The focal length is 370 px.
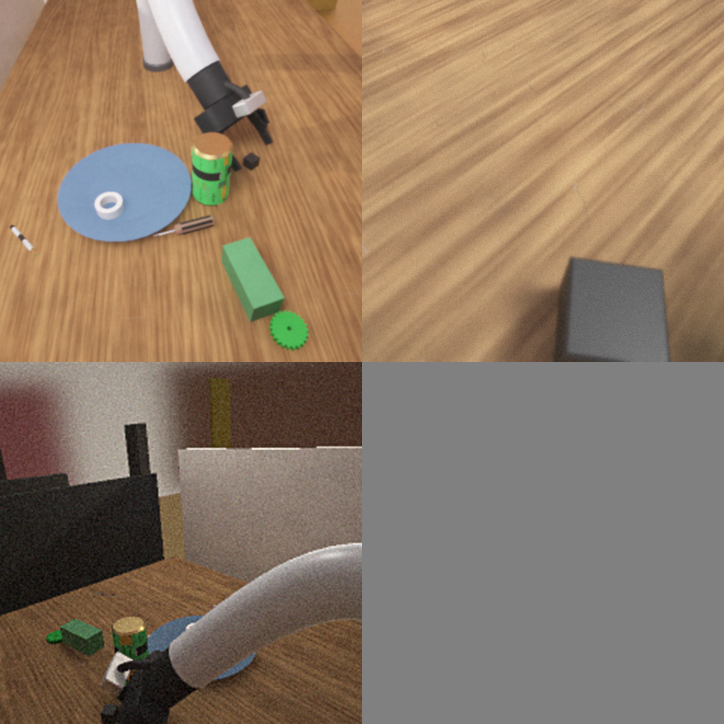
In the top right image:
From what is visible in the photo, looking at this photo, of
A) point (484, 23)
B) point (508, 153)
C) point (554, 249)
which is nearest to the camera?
point (554, 249)

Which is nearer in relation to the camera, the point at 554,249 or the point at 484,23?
the point at 554,249

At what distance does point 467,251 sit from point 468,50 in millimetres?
101

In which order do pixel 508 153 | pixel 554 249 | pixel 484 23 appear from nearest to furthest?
1. pixel 554 249
2. pixel 508 153
3. pixel 484 23

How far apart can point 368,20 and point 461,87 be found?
0.220 feet

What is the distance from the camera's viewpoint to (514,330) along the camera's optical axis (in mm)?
101

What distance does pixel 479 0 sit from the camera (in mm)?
197

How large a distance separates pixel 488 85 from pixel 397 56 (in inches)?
1.76

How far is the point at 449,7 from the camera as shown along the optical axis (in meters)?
0.19

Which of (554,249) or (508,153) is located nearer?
(554,249)

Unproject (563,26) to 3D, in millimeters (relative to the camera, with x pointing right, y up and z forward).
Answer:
(10, 79, 189)

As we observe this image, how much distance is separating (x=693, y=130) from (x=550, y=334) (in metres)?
0.10

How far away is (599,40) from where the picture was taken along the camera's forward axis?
18.4cm

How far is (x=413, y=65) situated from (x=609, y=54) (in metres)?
0.09

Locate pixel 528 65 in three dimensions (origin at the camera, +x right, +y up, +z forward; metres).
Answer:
(-0.006, 0.052, 0.168)

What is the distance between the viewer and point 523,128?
145 millimetres

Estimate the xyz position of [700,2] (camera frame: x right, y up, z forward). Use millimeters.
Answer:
(90, 102, 214)

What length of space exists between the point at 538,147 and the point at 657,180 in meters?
0.04

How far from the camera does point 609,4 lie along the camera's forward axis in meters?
0.20

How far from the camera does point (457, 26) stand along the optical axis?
181mm

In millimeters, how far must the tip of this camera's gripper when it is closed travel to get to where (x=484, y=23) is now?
152

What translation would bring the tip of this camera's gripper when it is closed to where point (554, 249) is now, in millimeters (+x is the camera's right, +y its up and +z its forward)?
(7, 18, 25)

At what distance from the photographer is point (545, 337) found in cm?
10.1

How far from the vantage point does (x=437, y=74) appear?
0.16 m
